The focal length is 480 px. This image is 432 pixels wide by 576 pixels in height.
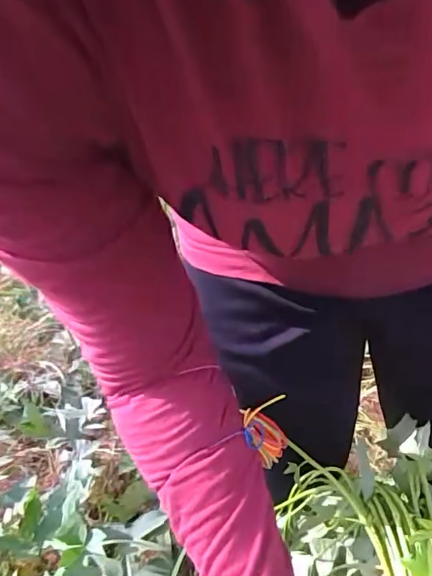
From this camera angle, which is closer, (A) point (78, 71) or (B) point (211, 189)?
(A) point (78, 71)

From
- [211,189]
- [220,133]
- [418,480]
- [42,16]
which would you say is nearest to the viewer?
[42,16]

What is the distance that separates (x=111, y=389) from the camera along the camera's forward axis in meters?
0.372

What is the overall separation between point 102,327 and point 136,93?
0.483ft

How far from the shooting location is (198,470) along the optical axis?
1.127 ft

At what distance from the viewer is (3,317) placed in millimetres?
1396

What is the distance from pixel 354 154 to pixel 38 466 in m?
1.076

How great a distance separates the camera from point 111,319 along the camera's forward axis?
12.83 inches

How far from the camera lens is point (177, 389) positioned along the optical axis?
0.355 m

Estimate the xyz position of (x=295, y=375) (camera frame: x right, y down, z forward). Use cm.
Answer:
(8.8, 9.8, 51.3)

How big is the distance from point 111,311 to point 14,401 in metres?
0.977

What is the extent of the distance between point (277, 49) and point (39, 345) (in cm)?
128.2

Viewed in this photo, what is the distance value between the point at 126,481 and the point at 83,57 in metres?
1.009

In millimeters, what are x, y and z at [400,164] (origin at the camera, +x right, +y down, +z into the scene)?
(82, -51, 220)

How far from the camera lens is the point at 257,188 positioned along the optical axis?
25.9 centimetres

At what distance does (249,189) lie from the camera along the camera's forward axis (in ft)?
0.856

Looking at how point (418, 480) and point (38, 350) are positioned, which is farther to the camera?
point (38, 350)

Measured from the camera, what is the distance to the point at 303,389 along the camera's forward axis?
0.514 meters

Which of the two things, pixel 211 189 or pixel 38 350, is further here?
pixel 38 350

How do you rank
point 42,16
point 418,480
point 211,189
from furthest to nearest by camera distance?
1. point 418,480
2. point 211,189
3. point 42,16

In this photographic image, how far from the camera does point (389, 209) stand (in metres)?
0.256

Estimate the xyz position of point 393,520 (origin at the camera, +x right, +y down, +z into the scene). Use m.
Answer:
(0.159, 0.207, 0.377)

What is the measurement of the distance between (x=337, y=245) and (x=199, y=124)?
0.106 meters
